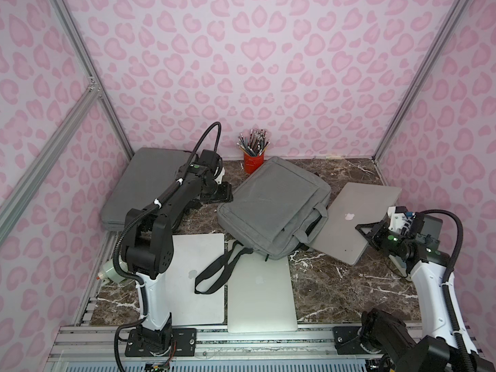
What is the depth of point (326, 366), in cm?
71.5
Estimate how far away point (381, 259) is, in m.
0.91
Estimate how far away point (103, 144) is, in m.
1.04
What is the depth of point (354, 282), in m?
0.86
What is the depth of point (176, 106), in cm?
106.1
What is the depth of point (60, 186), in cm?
79.8
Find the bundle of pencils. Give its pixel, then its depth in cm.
(254, 145), 111.3 cm
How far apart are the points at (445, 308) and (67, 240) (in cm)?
99.9
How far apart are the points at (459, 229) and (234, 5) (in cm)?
86.5
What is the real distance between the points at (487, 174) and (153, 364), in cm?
109.8
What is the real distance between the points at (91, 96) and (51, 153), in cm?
28.5
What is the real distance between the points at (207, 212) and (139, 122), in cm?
49.6
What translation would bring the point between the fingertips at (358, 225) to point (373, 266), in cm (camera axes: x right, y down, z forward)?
9.3, 15.7, 8.3
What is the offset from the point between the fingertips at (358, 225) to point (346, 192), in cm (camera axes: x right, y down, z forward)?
3.6, -9.6, 17.6
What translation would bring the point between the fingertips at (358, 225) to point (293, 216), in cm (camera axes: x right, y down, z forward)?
-17.7, -0.9, 13.9
